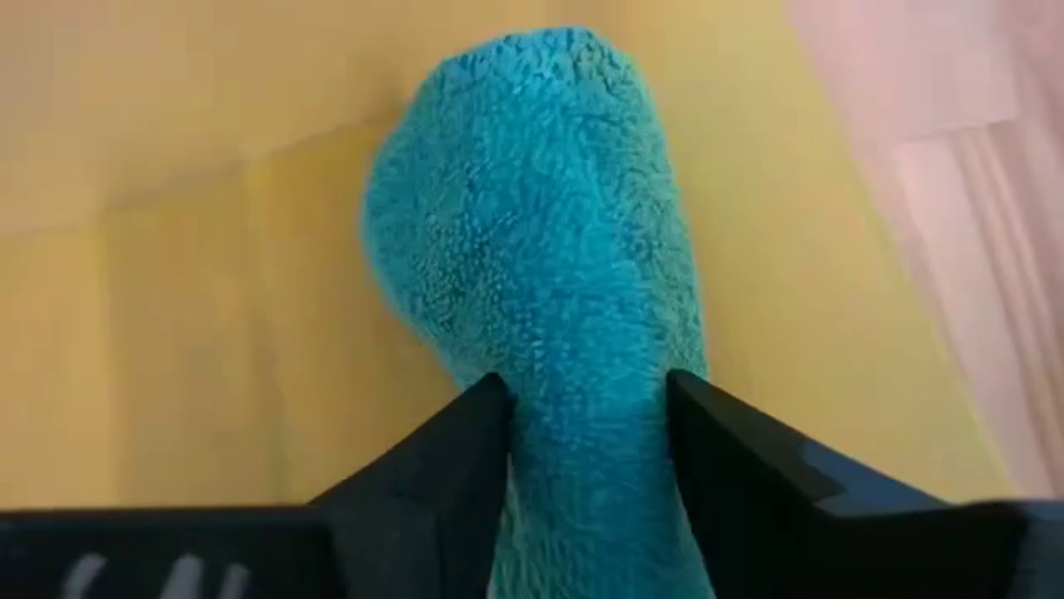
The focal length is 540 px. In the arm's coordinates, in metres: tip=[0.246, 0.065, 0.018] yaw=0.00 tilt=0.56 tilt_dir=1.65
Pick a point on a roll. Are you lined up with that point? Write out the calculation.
Roll: pixel (532, 250)
Where the gripper would land: (585, 393)
Gap right in the image ≈ -0.011 m
Gap up in the image ≈ 0.026 m
Image right, in the arm's axes = (cos(yaw), sin(yaw)) = (cos(0.00), sin(0.00)) = (1.000, 0.000)
Image up, in the arm's axes = (-sin(yaw), cos(yaw)) = (0.000, 1.000)
Move = gap right · image right + gap up · image up = -0.011 · (1.000, 0.000) + 0.026 · (0.000, 1.000) = (-0.011, 0.026) m
Target = tip + move = (0.246, 0.065) + (-0.011, 0.026) = (0.235, 0.091) m
Length of the move = √((-0.011)² + 0.026²) = 0.028 m
Lined up (within 0.02 m)? 0.028 ≥ 0.02, so no
